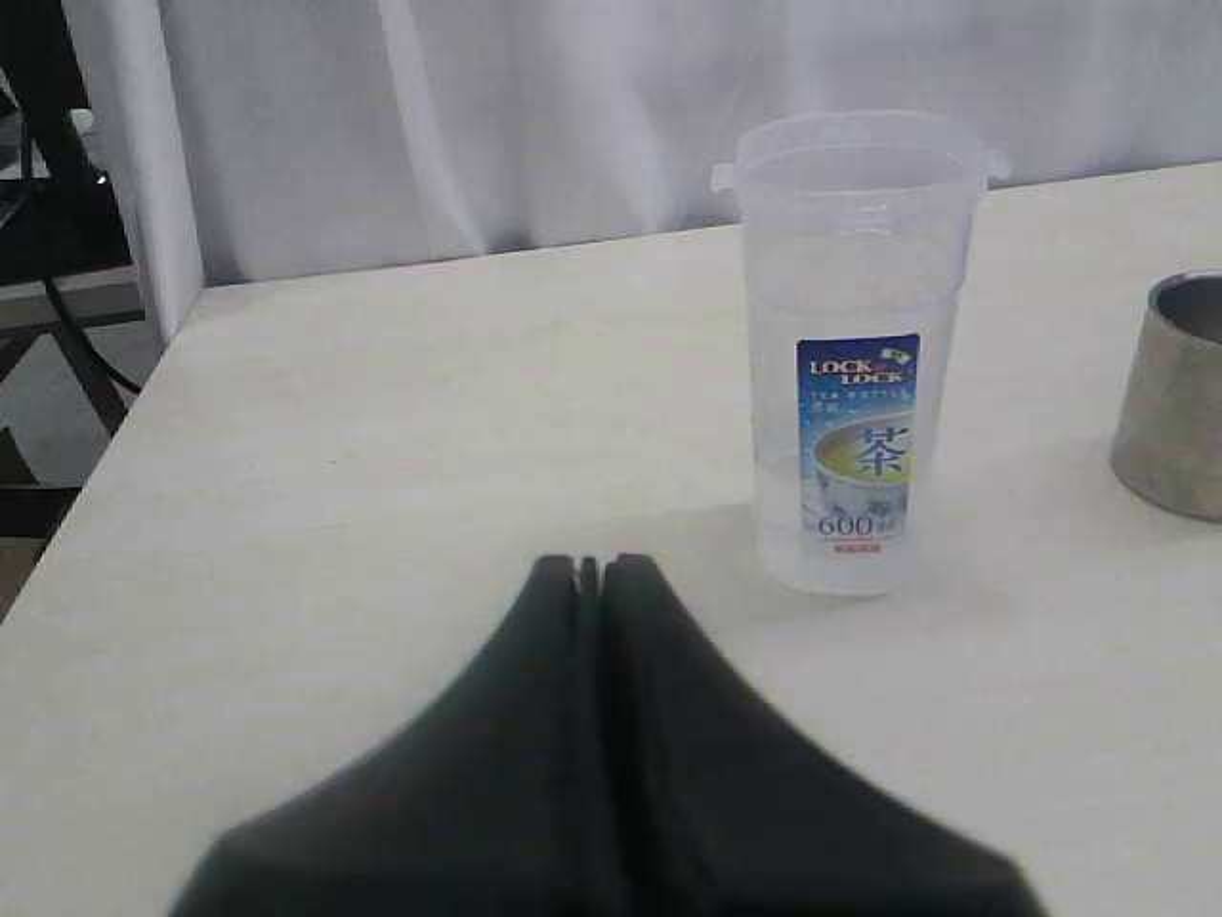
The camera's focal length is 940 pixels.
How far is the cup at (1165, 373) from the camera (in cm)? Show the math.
True size: about 9.4 cm
Endpoints: (1165, 279), (1165, 511)
Size in pixels = 511 - 279 = 232 px
Distance from the camera = focal length * true size / size in pixels = 940 * 9.4 / 232 = 38.1 cm
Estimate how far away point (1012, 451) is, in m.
0.427
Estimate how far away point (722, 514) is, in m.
0.410
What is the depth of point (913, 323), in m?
0.295
